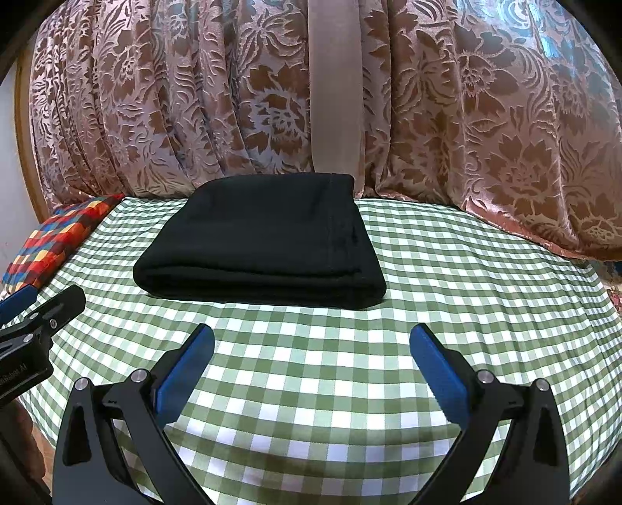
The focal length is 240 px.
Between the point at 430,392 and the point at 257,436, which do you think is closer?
the point at 257,436

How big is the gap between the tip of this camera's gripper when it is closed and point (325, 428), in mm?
100

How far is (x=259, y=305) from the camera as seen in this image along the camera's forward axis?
0.844 ft

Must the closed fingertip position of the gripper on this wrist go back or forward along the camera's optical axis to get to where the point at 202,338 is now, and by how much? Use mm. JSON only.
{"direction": "back", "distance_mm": 33}

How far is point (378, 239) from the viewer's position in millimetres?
360

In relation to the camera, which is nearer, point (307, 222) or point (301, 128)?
point (307, 222)

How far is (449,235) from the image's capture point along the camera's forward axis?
36.4 cm

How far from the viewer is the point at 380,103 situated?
33.3 centimetres

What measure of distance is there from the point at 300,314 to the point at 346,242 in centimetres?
9.0

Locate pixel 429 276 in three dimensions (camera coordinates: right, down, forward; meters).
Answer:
(0.161, 0.023, 0.297)

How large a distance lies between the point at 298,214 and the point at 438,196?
1.131ft

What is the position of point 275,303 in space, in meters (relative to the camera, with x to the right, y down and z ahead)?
(-0.039, 0.049, 0.257)

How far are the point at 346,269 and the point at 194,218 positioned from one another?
22.5 centimetres

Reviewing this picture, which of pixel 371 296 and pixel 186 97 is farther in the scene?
pixel 186 97

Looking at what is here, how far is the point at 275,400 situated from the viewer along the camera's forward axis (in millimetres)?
173

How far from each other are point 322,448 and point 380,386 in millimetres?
75

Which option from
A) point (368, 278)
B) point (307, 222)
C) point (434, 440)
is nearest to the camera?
point (434, 440)

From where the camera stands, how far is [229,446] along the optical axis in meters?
0.136

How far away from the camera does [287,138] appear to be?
0.412 metres

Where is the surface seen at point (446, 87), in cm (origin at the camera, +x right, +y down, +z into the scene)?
(22.5, -28.5, 27.1)

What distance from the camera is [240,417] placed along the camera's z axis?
0.518ft

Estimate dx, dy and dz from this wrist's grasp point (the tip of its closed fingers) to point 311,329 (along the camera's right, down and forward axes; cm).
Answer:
(0.0, 3.5, 10.4)

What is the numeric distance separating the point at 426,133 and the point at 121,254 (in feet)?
2.045

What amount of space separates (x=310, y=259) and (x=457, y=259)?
0.247 metres

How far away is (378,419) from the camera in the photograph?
15.7cm

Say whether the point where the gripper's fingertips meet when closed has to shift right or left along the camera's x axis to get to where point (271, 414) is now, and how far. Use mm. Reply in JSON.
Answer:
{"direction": "left", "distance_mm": 33}

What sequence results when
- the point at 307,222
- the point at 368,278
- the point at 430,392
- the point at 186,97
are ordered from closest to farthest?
the point at 430,392 < the point at 368,278 < the point at 307,222 < the point at 186,97
